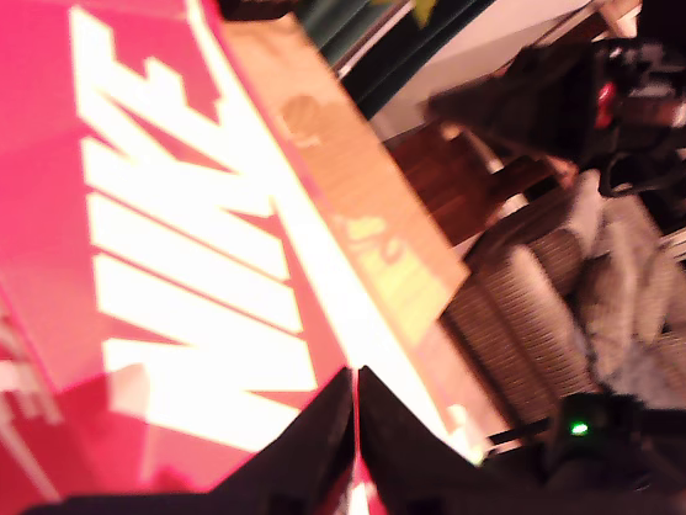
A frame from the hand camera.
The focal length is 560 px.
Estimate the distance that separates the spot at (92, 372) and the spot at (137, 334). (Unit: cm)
2.5
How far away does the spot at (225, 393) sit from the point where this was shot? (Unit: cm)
24.9
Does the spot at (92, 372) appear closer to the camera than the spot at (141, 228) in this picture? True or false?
True
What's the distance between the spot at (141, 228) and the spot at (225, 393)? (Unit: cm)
8.6
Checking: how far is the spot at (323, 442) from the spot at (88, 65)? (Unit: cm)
26.1
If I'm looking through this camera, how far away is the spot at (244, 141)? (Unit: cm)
34.3
